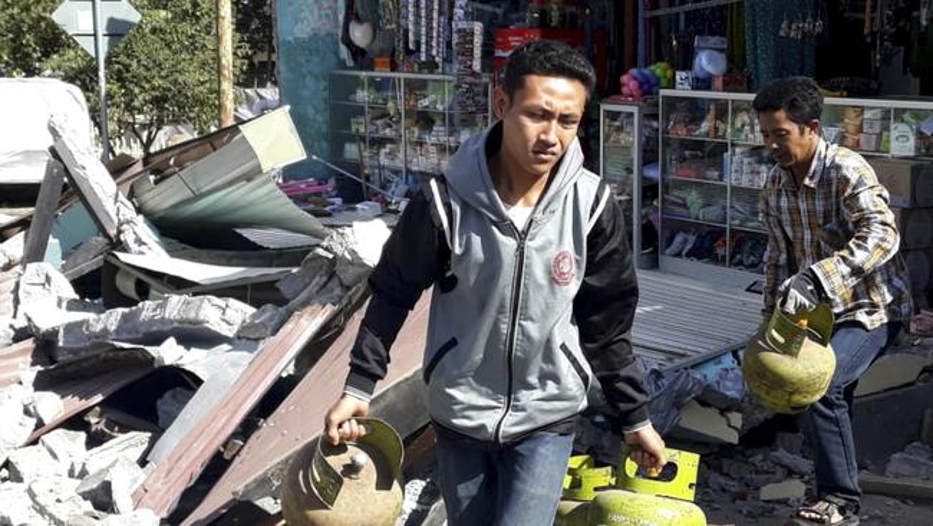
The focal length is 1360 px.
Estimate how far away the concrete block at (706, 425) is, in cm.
627.7
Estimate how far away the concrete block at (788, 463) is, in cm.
633.6
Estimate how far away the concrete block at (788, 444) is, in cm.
645.7
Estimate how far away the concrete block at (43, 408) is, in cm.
638.7
